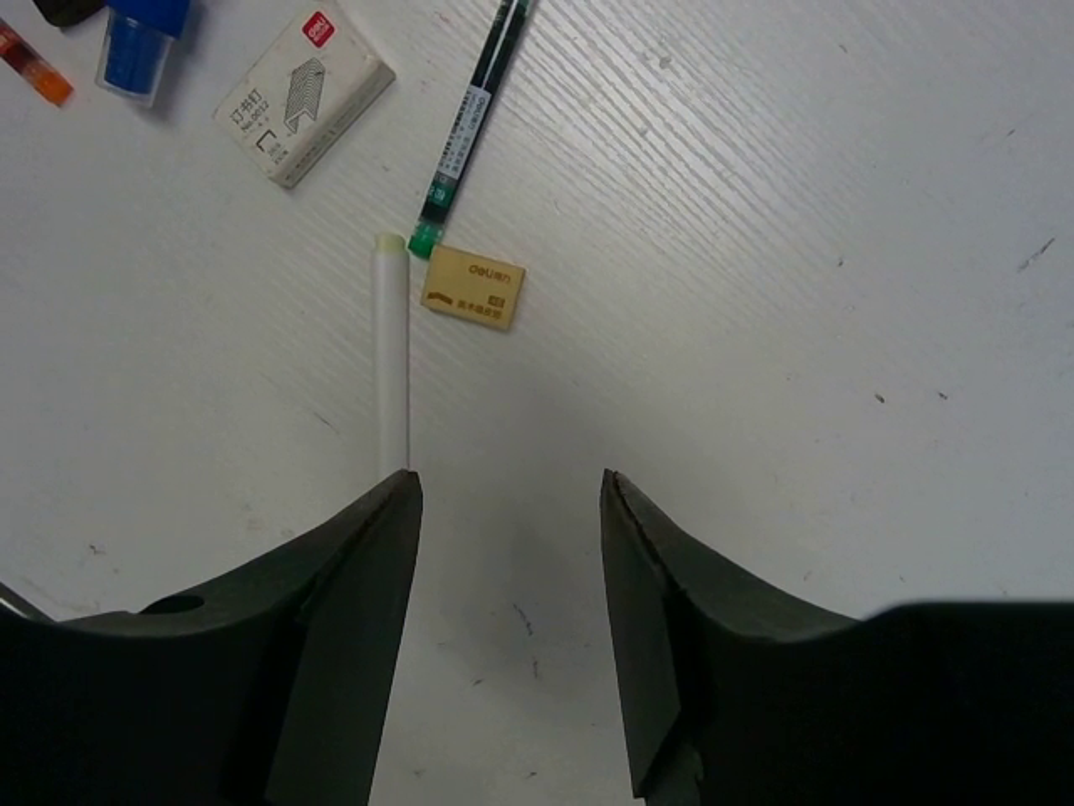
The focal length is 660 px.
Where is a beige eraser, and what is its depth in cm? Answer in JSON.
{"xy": [467, 286], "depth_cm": 22.9}
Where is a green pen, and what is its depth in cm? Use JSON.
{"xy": [487, 66], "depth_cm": 21.6}
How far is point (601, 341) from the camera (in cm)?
24.0
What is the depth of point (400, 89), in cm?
22.5
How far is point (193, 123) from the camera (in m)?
0.233
